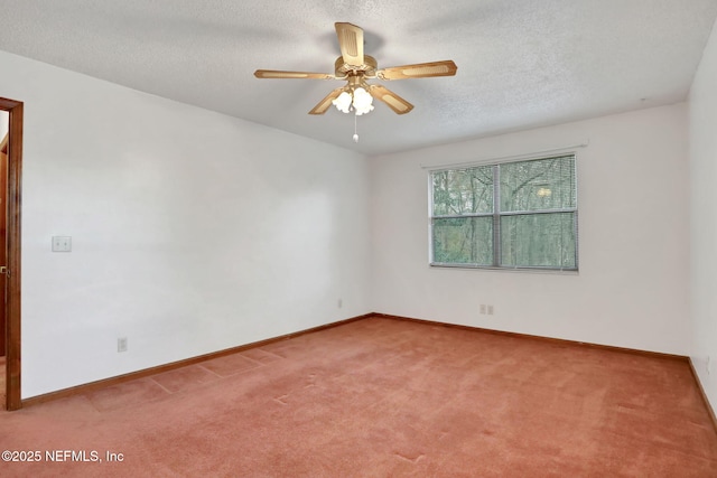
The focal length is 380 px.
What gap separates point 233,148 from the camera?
4.02m

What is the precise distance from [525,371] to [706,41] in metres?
2.72

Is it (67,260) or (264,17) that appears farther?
(67,260)

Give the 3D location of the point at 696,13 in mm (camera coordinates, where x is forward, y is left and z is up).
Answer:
(2148, -1909, 1273)

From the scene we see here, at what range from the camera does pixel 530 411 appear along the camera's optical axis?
2.59 m

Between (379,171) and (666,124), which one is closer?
(666,124)

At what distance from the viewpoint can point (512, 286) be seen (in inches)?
181

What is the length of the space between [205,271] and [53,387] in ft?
4.74

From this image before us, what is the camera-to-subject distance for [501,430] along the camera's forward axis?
7.66 feet

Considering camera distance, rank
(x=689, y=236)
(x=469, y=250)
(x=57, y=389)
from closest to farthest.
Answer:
(x=57, y=389), (x=689, y=236), (x=469, y=250)

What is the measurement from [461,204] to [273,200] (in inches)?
96.4

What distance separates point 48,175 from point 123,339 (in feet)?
4.62

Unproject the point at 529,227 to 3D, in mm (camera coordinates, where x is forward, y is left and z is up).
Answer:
(4527, -2035, 133)

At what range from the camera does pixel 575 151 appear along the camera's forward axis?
4.16 meters

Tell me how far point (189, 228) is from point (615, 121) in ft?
14.5

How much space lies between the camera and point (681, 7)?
209 centimetres

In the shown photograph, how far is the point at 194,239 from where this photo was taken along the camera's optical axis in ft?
12.1

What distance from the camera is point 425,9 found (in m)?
2.11

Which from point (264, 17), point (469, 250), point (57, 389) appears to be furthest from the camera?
point (469, 250)

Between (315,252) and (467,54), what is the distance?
3.06 m

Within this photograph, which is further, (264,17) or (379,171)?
(379,171)

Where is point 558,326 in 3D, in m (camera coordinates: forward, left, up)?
(4.29, -2.25, -0.98)

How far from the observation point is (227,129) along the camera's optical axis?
3969 millimetres
